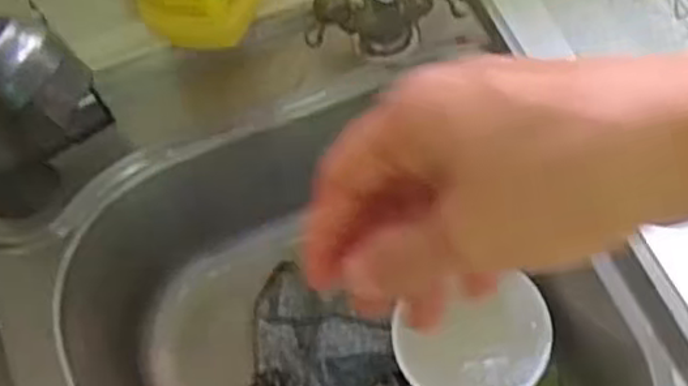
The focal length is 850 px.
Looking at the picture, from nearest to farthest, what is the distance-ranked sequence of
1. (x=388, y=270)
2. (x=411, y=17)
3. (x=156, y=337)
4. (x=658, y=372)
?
(x=388, y=270) < (x=658, y=372) < (x=411, y=17) < (x=156, y=337)

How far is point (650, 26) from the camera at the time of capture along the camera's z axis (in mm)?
549

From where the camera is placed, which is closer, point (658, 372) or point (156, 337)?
point (658, 372)

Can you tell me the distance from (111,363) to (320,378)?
155 mm

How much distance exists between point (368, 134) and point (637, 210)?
0.286 feet

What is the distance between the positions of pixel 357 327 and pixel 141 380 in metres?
0.155

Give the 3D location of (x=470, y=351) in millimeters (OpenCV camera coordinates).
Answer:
(85, 106, 566)

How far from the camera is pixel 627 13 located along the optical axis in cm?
55.6

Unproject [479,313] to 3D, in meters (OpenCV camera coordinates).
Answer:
(0.092, 0.082, 0.568)

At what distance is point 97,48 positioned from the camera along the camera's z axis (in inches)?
23.29

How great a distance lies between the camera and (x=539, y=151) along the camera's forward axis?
0.190 metres

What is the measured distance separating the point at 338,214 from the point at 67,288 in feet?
0.974

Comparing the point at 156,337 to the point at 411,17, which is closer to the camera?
the point at 411,17

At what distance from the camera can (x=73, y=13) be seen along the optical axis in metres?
0.578

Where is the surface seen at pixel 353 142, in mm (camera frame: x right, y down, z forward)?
(3, -15, 249)

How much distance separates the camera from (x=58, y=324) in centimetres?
50.5

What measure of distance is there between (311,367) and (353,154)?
1.339 feet

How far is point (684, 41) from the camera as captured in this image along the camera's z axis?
542 mm

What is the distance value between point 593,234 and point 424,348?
1.302 feet

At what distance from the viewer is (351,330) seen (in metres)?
0.642

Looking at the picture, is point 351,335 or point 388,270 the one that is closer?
point 388,270

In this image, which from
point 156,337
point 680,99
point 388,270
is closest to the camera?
point 680,99

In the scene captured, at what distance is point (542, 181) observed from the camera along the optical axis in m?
0.191
